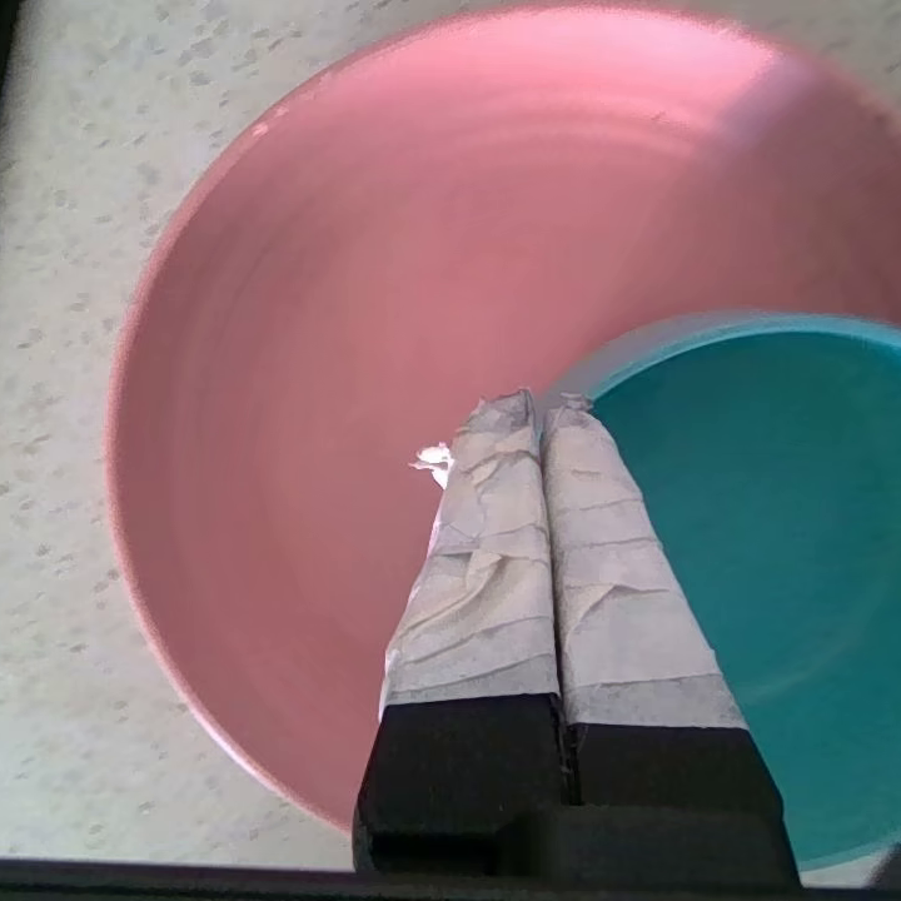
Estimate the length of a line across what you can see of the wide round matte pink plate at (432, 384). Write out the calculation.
Real size: about 18.7 cm
Endpoints: (130, 583), (865, 101)
Size in the image = sqrt((865 - 130)^2 + (583 - 101)^2) = 879 px
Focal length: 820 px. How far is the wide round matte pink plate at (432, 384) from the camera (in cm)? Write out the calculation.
Distance from the camera = focal length * real size / size in the image = 820 * 18.7 / 879 = 17.4 cm
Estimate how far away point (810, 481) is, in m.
0.195
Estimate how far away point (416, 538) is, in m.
0.213
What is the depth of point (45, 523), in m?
0.224
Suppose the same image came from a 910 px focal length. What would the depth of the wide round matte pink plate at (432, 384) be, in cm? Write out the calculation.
Distance from the camera = focal length * real size / size in the image = 910 * 18.7 / 879 = 19.4 cm
